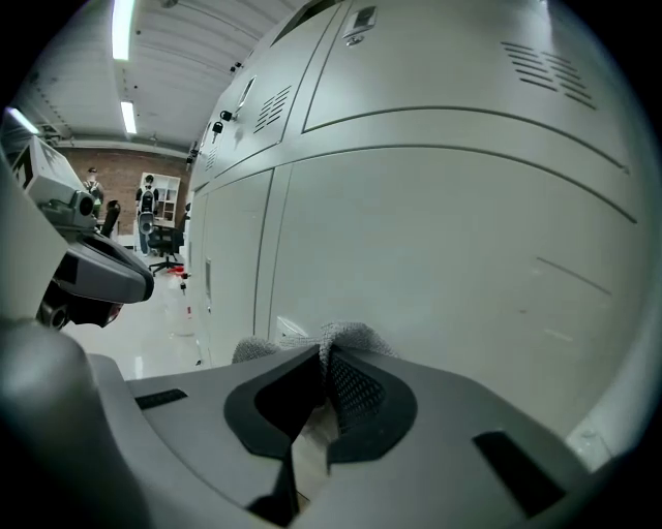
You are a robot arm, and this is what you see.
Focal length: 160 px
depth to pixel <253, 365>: 3 inches
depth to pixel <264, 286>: 6 inches
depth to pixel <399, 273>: 3 inches
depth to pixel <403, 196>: 3 inches
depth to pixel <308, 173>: 5 inches
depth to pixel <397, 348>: 3 inches
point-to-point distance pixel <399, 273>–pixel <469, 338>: 2 inches
